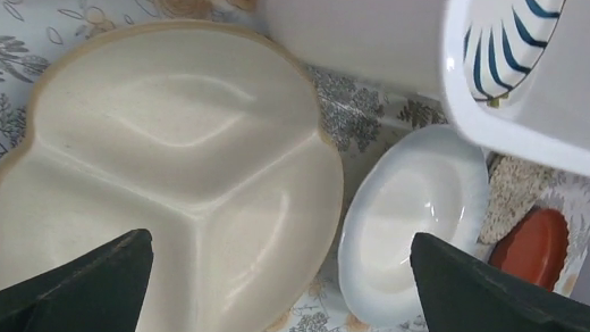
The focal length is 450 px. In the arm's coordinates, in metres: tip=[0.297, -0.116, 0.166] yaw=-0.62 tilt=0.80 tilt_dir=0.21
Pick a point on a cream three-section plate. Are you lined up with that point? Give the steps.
Cream three-section plate: at (174, 129)
Spot straight below the gripper: (156, 163)
Error right in the image ≈ 0.015 m
Error up in the image ≈ 0.015 m
Image right, in the arm's axes = (cos(yaw), sin(yaw)) = (cos(-0.62), sin(-0.62)) = (0.814, -0.581)
Image up, in the arm's axes = (-sin(yaw), cos(yaw)) = (0.581, 0.814)
Move = error right × image right + error up × image up = 0.015 × (0.814, -0.581) + 0.015 × (0.581, 0.814) = (0.021, 0.003) m
New position = tip + move = (0.297, -0.116) + (0.021, 0.003) = (0.318, -0.113) m
Distance to move = √(0.021² + 0.003²) = 0.021 m
Lined up (within 0.02 m)? 0.021 ≥ 0.02, so no
